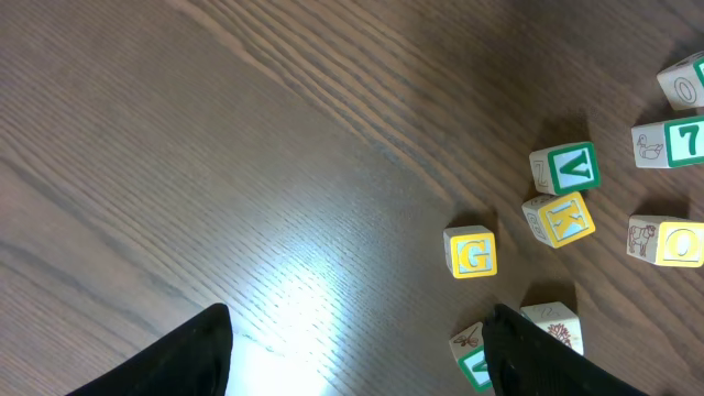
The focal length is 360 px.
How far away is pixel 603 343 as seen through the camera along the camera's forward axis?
27.4 centimetres

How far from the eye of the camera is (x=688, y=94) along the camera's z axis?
0.779 feet

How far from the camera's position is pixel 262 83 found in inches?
10.86

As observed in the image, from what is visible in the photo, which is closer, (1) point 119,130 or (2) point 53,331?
(1) point 119,130

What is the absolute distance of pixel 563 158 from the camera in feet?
0.771

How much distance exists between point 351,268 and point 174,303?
15.4 centimetres

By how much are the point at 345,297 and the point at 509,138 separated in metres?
0.176

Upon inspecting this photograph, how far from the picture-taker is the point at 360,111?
10.71 inches

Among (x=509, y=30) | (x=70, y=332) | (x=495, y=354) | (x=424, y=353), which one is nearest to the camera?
(x=495, y=354)

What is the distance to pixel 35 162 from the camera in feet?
0.976

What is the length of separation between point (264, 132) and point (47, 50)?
0.192 meters

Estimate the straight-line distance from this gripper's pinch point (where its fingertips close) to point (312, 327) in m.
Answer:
0.212

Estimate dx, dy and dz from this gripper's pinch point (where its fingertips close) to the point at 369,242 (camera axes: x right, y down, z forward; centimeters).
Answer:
(1.2, 0.0, 18.6)

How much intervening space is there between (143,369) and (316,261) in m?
0.226

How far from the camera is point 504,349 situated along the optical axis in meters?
0.083

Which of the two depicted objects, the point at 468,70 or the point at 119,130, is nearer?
the point at 468,70

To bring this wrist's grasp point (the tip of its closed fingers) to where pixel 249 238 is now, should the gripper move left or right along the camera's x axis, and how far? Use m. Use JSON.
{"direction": "left", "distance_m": 0.084}

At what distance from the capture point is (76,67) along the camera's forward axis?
0.287 metres

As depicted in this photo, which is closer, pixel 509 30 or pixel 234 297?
pixel 509 30

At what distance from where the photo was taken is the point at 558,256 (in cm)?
27.1

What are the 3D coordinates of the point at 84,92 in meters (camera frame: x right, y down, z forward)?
(-0.221, -0.087, 0.288)

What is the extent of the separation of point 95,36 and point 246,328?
266mm

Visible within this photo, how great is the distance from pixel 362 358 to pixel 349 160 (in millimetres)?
161

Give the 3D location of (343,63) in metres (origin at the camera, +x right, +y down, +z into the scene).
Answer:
(-0.008, -0.103, 0.270)

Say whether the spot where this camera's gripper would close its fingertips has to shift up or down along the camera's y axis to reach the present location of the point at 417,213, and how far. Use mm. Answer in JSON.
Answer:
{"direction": "up", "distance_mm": 22}

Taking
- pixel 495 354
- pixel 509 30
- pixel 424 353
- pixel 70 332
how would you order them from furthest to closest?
pixel 70 332
pixel 424 353
pixel 509 30
pixel 495 354

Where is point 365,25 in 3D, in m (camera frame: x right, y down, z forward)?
(0.008, -0.129, 0.266)
